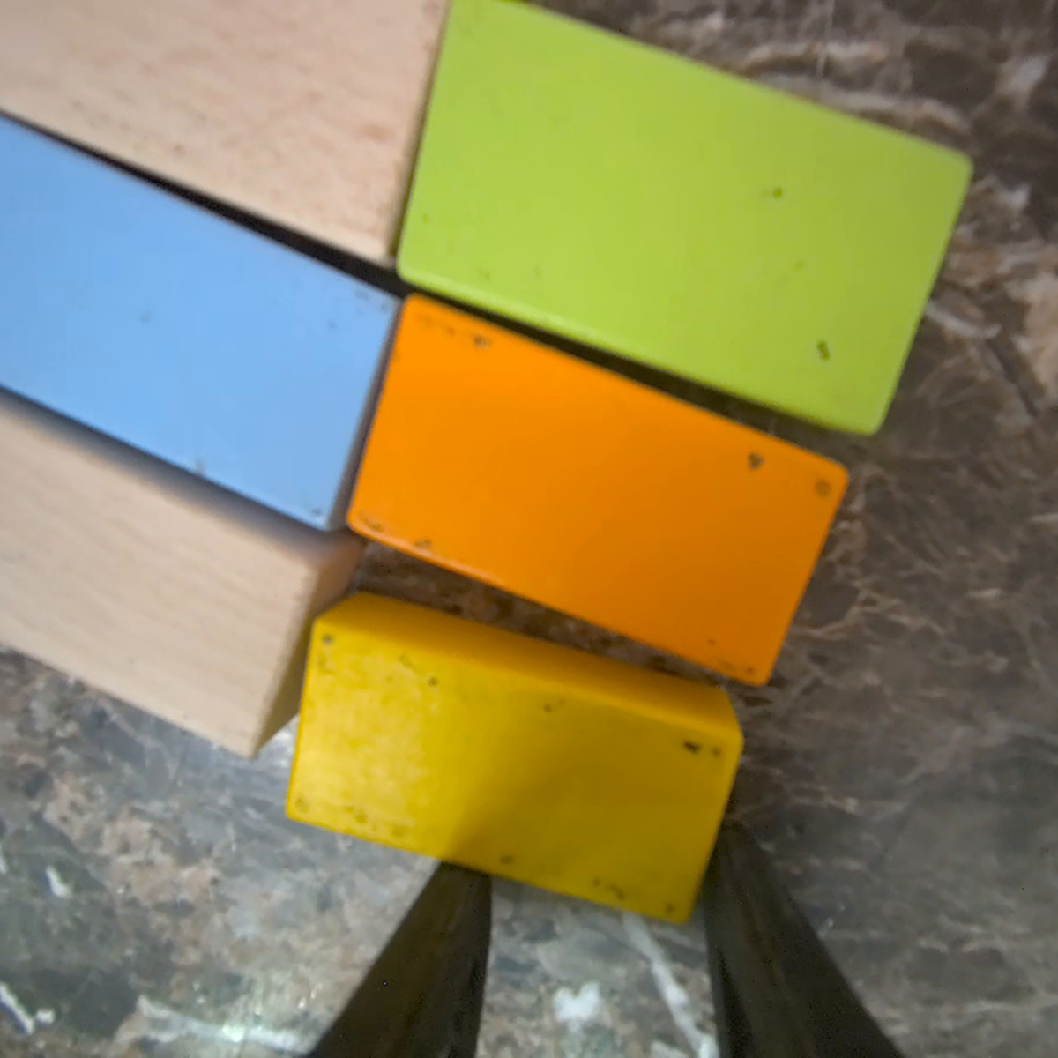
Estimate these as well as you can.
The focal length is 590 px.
Length of the orange block located at (599, 495)?
[A] 2.4 centimeters
[B] 3.7 centimeters
[C] 5.7 centimeters
-> C
What width must the gripper clear to close on the orange block located at (599, 495) in centimeters?
-> 2.9 centimeters.
Give me the range from the camera to the yellow block located at (516, 760).
[A] 0.8 centimeters
[B] 1.8 centimeters
[C] 3.7 centimeters
[D] 8.0 centimeters
-> D
Depth reading at the orange block located at (599, 495)?
[A] 53.4 centimeters
[B] 14.2 centimeters
[C] 7.4 centimeters
[D] 27.6 centimeters
-> C
